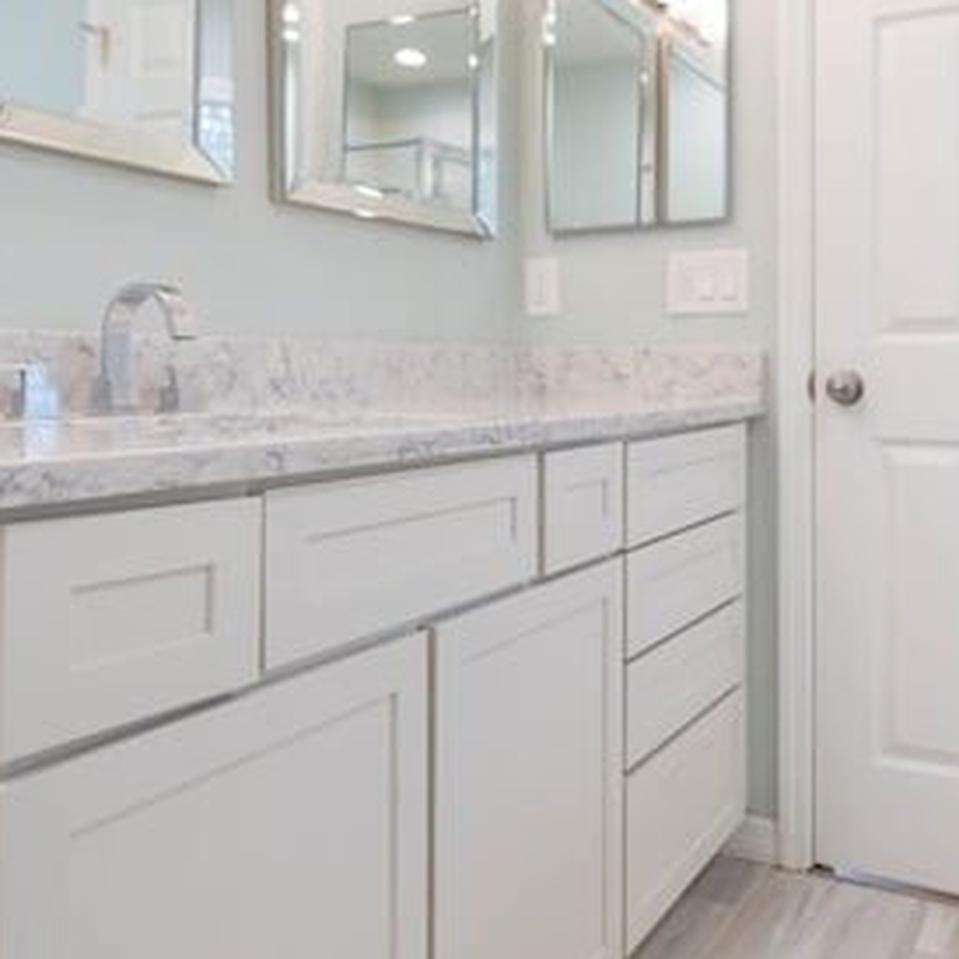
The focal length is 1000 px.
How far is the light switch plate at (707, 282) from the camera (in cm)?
198.7
